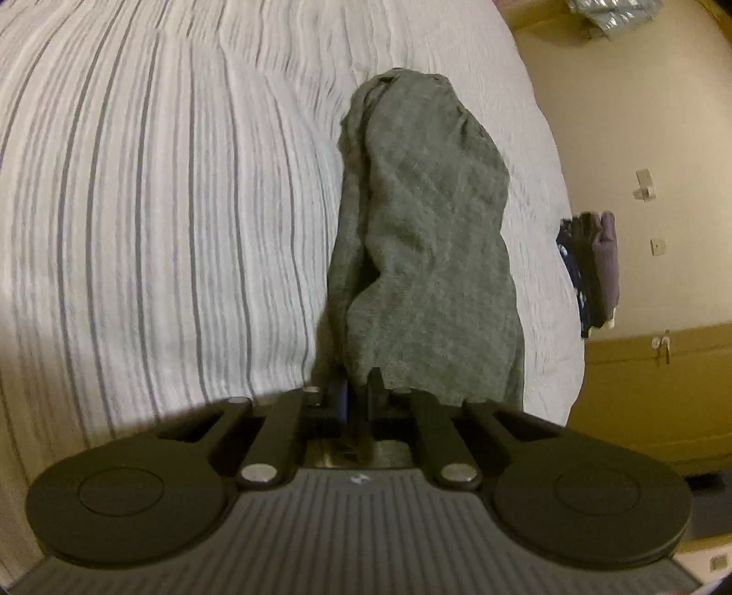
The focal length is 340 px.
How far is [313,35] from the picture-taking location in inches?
7.25

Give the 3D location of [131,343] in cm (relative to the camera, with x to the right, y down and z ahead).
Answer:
(-7.8, 1.7, 9.7)

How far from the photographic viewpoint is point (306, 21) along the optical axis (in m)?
0.180

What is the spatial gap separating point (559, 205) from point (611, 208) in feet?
4.418

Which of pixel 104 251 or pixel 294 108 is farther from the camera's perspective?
pixel 294 108

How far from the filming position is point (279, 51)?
0.161 metres

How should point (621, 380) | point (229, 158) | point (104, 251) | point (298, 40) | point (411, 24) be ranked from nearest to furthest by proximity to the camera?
point (104, 251) → point (229, 158) → point (298, 40) → point (411, 24) → point (621, 380)

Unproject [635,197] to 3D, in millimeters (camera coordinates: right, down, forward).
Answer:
(1653, -584, 1512)

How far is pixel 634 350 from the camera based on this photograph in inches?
59.22

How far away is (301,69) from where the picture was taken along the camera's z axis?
0.570ft

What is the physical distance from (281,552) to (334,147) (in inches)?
7.52

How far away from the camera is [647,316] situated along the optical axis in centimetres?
150.7

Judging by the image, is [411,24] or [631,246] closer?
[411,24]

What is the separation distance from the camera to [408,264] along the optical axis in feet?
0.599

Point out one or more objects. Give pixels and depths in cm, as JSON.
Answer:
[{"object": "striped bed", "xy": [160, 206], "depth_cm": 10.8}, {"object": "grey garment", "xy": [426, 256], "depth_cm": 19.2}]

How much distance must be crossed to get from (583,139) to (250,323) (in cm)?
237.2

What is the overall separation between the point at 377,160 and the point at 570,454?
172 millimetres

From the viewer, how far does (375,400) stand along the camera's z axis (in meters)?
0.111
